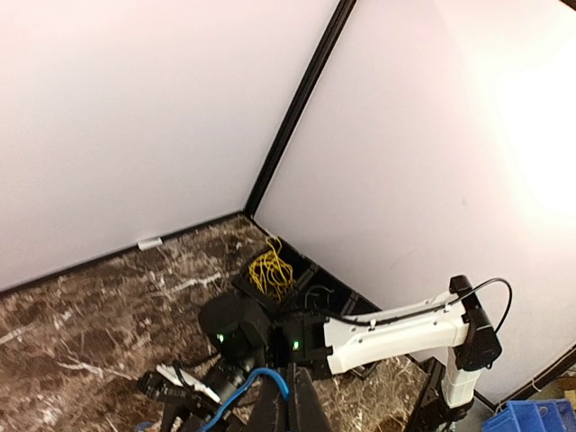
camera range to the surface at column 199, row 169	71.3 centimeters
distance from the surface at column 207, row 42 to the surface at column 401, row 150	50.0 centimeters
farther of the surface at column 346, row 58 and the surface at column 63, row 155	the surface at column 346, row 58
